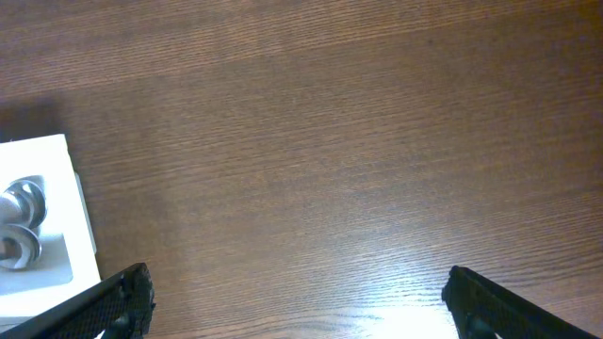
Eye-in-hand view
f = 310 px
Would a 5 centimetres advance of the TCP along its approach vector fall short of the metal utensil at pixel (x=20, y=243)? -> Yep.
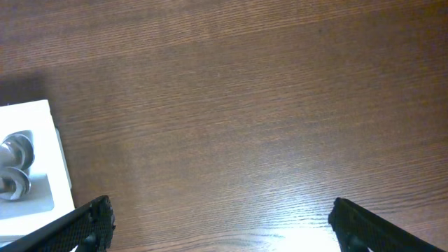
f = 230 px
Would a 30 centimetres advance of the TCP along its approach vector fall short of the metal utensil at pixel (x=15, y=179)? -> Nope.
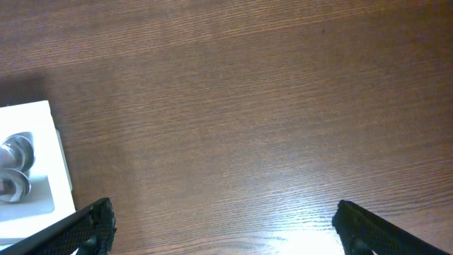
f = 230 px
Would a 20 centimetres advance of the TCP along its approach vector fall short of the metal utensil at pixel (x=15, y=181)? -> Nope.
